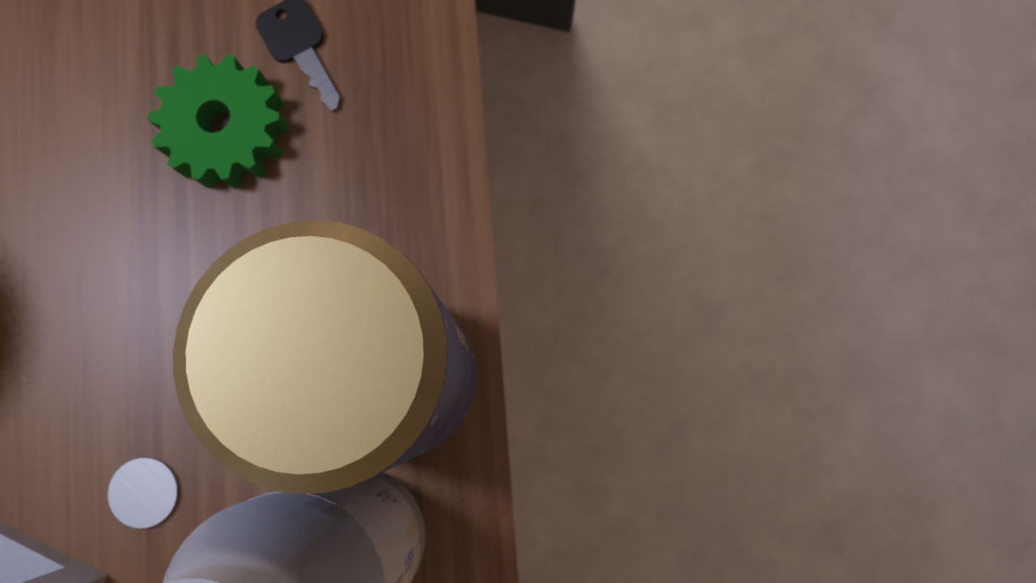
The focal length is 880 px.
Q1. How much distance lies between the point at (262,563) and the can @ (319,359), point to point?
A1. Roughly 40 mm in a straight line.

Q2. How much distance lies between the coin @ (143,492) and the gear @ (197,113), point to point?
A2. Roughly 129 mm in a straight line.

Q3. How much distance lies between the point at (214,268) and the key @ (297,44), point to point?
A3. Roughly 164 mm in a straight line.

Q4. How much distance lies between the point at (1008,240) and the point at (825,402), point to point?
A4. Roughly 321 mm in a straight line.

Q5. How much distance lies between the point at (404,555) and the point at (103,145), point to point?
A5. Roughly 183 mm in a straight line.

Q6. How far into the scene is the coin @ (143,492), counting from the camera?
A6. It's about 291 mm away.

